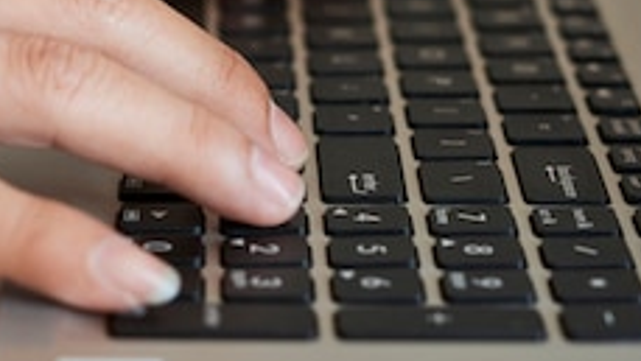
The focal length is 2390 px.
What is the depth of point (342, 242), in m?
0.417
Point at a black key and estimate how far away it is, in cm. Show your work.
Position in the image: (216, 320)
Endpoints: (110, 323), (314, 320)
Apparent span = sqrt((314 - 110)^2 + (323 - 320)^2) = 204 px
True span ≈ 3.4 cm
Distance from the camera = focal length * true span / apparent span = 2390 * 3.4 / 204 = 39.8 cm
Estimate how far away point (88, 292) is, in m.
0.395
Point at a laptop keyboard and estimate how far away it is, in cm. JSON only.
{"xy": [435, 146], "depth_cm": 44.8}
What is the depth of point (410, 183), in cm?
43.7
